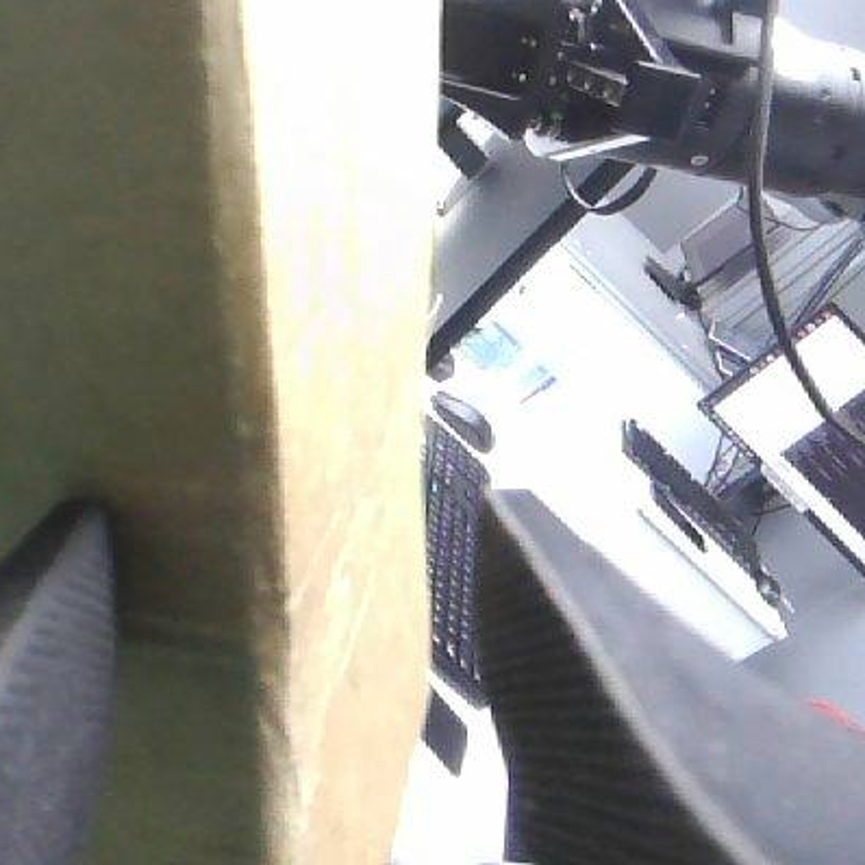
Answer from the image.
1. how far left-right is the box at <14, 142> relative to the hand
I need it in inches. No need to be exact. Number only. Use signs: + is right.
-1
